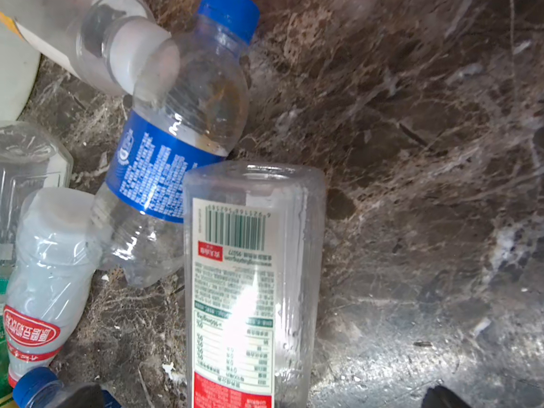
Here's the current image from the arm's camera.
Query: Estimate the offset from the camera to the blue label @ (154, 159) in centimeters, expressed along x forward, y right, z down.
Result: (16.2, -5.3, -2.9)
